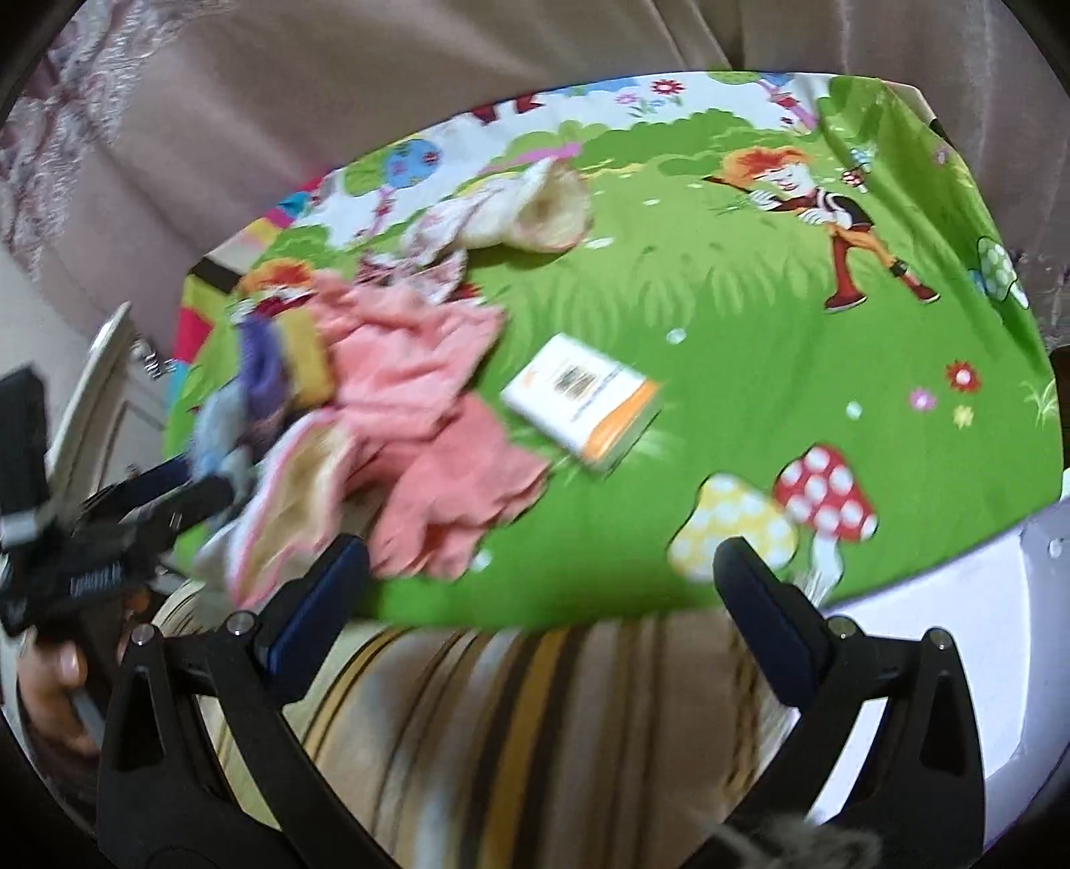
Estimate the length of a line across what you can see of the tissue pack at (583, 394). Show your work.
Actual size ≈ 5.4 cm
Edge pixels: (551, 439), (610, 358)
Apparent size = √((610 - 551)² + (439 - 358)²) = 100 px
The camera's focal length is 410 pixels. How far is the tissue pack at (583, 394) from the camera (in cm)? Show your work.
Distance = focal length × actual size / apparent size = 410 × 5.4 / 100 = 22.1 cm
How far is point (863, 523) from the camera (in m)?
0.157
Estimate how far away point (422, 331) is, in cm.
28.5
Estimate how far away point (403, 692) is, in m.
0.135
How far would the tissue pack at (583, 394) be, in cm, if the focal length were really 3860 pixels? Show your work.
Distance = focal length × actual size / apparent size = 3860 × 5.4 / 100 = 208.4 cm
